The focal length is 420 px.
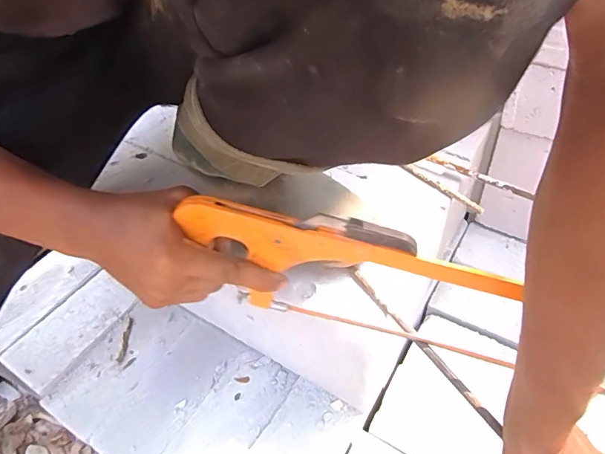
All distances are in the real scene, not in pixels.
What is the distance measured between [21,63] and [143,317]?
412 millimetres

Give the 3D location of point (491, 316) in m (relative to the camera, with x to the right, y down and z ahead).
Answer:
(0.280, 0.131, 0.593)

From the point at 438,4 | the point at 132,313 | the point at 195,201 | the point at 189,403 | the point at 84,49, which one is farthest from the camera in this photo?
the point at 132,313

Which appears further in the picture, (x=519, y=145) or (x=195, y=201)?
(x=519, y=145)

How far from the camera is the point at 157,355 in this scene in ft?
2.058

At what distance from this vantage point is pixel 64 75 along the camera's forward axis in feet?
1.191

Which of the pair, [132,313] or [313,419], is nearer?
[313,419]

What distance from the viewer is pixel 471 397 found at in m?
0.334

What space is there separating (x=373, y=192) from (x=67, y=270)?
52.1cm

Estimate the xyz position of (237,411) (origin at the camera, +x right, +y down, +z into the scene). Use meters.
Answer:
(-0.082, 0.241, 0.560)

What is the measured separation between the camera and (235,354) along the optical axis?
23.87 inches

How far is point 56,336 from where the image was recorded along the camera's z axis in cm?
65.3

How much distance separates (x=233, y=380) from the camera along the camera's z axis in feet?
1.923

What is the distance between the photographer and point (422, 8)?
0.322 feet

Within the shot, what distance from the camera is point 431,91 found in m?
0.117

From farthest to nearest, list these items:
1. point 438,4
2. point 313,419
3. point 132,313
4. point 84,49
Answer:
point 132,313 → point 313,419 → point 84,49 → point 438,4

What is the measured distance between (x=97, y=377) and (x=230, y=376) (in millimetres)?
188

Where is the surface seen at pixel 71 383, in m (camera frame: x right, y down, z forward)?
(-0.313, 0.214, 0.610)

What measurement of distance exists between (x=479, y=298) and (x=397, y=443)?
0.242 m

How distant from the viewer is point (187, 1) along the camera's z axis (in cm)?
13.7

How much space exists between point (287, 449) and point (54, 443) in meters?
0.467

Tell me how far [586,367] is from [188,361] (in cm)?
52.7

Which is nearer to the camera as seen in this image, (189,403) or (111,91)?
(111,91)
